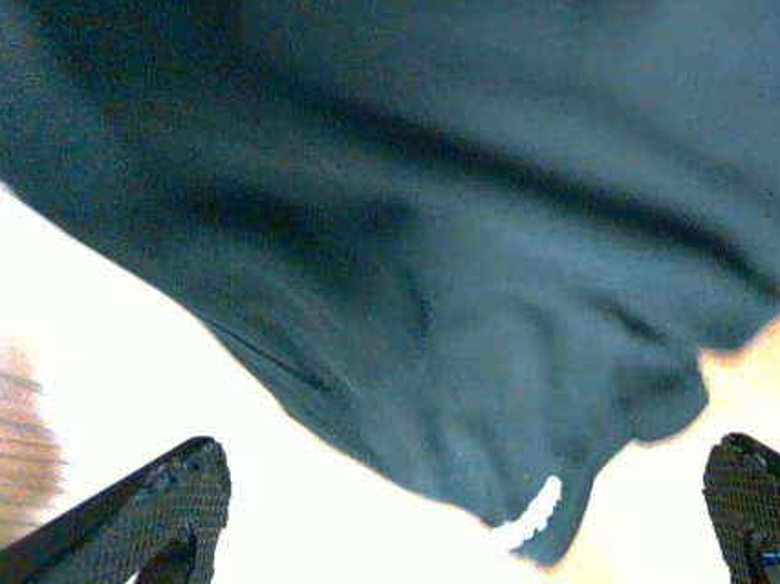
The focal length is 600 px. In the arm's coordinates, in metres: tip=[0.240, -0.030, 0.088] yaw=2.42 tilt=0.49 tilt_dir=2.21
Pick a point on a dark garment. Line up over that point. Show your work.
Dark garment: at (484, 154)
Going straight down, the gripper lands at: (302, 206)
Gap right in the picture ≈ 0.059 m
Gap up in the picture ≈ 0.007 m
Picture right, in the arm's axes = (cos(yaw), sin(yaw)) = (cos(2.42), sin(2.42)) = (-0.751, 0.661)
Picture up, in the arm's axes = (-sin(yaw), cos(yaw)) = (-0.661, -0.751)
Move = gap right × picture right + gap up × picture up = 0.059 × (-0.751, 0.661) + 0.007 × (-0.661, -0.751) = (-0.049, 0.034) m
Target = tip + move = (0.240, -0.030) + (-0.049, 0.034) = (0.191, 0.004) m
Length of the move = √((-0.049)² + 0.034²) = 0.060 m
Lined up to begin with (within 0.02 m)? 0.060 ≥ 0.02, so no
